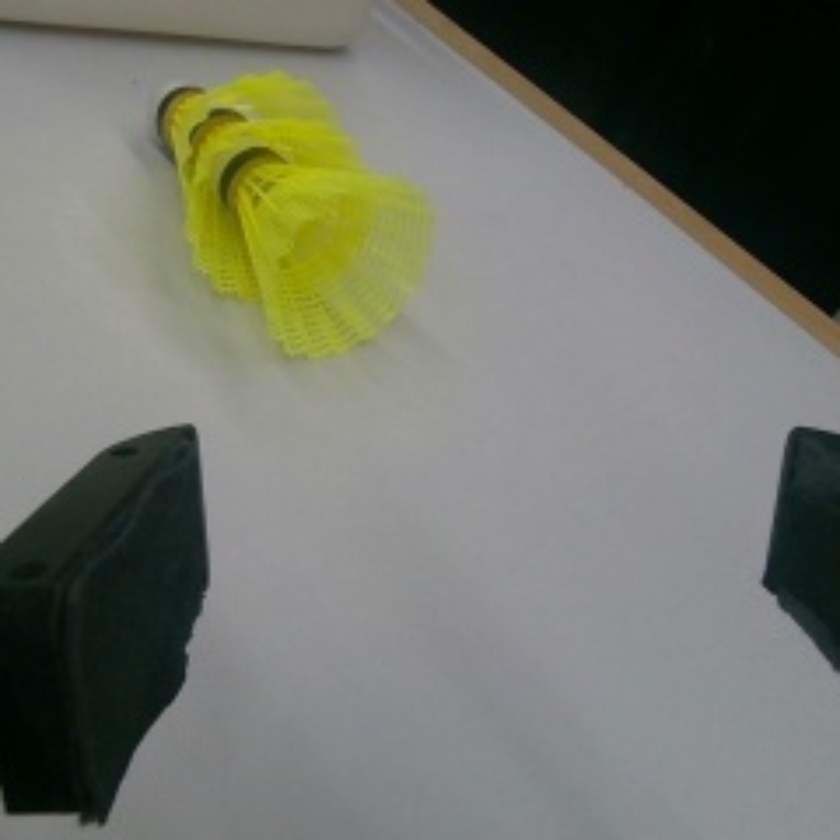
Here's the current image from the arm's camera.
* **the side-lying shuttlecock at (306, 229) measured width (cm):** 6
